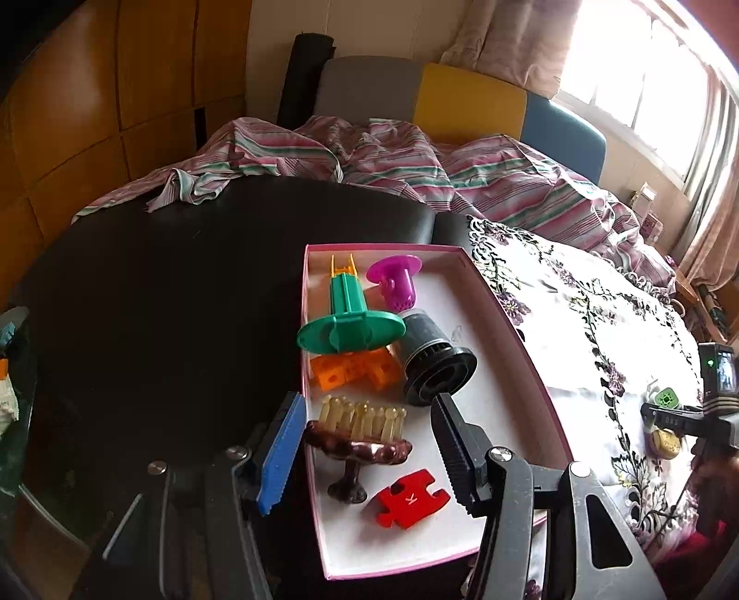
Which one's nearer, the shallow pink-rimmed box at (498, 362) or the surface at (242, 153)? The shallow pink-rimmed box at (498, 362).
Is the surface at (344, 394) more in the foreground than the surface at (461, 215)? Yes.
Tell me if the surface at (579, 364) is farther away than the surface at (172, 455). Yes.
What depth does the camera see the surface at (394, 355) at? 21.8 cm.
